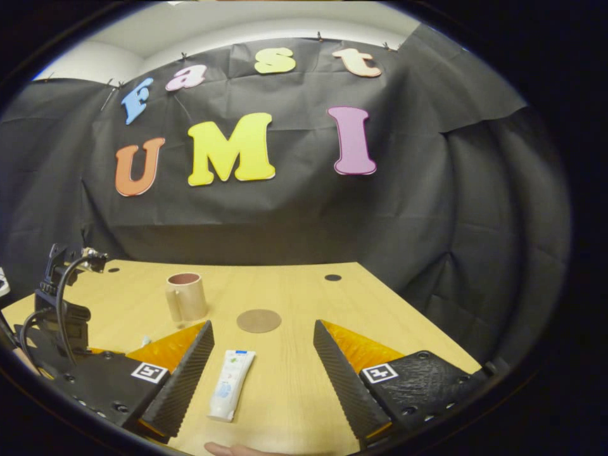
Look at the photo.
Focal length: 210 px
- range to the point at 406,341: 277 mm.
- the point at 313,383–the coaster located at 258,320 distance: 203 mm.
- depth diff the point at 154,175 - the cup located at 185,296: 363 mm.
